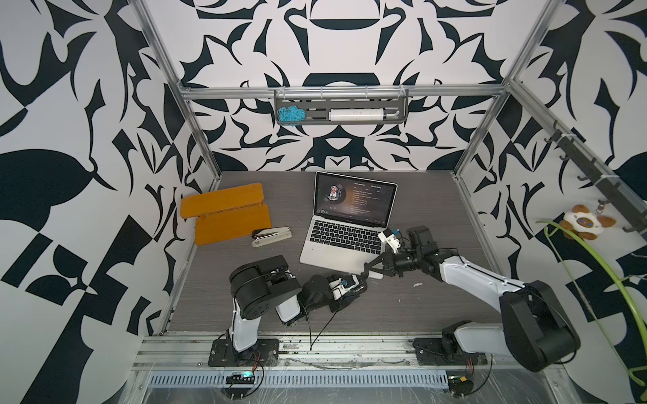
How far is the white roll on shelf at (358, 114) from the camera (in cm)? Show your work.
Actual size ≈ 20.5 cm
Edge pixels: (329, 114), (387, 114)
Size in pixels = 387 - 329 = 58 px
Focal length ≈ 260 px
Distance = focal length * actual size / size in pixels = 260 * 20.5 / 58 = 91.9 cm
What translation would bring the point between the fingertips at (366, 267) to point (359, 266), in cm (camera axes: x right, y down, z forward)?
-0.9, 2.2, 10.3
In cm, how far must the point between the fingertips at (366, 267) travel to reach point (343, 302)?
12.9
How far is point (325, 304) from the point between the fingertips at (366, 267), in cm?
16.9
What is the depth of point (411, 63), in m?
0.881
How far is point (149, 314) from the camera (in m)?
0.801
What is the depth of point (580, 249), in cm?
61.2
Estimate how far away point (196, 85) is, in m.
0.931
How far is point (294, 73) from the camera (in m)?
0.907
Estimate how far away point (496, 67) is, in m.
0.893
